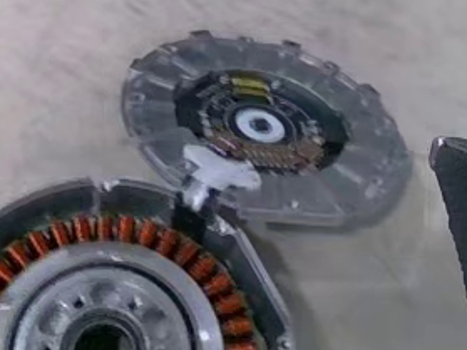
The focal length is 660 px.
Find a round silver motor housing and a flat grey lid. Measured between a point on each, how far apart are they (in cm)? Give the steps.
Round silver motor housing: pixel (107, 349), depth ≈ 16.3 cm
Flat grey lid: pixel (263, 126), depth ≈ 21.8 cm
Difference across the image ≈ 7.2 cm
Depth difference = 21.8 - 16.3 = 5.5 cm
Straight-line distance = sqrt(difference across the image^2 + depth difference^2) = sqrt(7.2^2 + 5.5^2) = 9.1 cm
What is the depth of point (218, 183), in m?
0.186
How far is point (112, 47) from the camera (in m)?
0.256
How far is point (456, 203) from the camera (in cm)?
9.7
